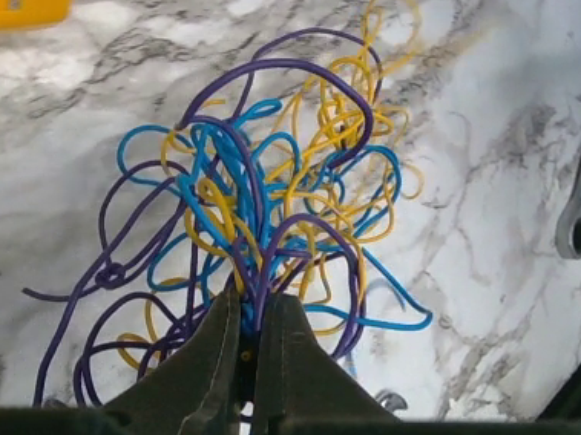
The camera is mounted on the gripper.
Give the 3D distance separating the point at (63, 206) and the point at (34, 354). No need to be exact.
~5 centimeters
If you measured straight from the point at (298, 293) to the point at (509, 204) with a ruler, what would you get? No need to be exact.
~21 centimeters
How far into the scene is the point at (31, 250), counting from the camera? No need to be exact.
~19 centimeters
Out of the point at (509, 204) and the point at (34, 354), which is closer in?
the point at (34, 354)
